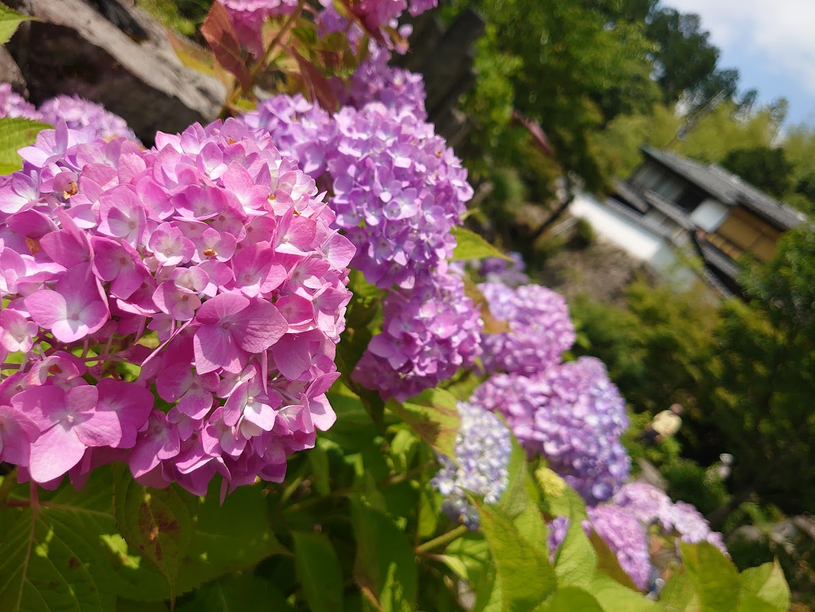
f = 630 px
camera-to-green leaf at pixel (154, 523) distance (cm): 43
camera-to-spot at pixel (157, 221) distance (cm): 42
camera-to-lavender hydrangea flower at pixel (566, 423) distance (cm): 57
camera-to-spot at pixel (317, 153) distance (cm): 49
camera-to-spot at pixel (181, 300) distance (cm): 41
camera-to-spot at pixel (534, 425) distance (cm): 57
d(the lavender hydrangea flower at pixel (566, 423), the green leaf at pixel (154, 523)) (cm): 35
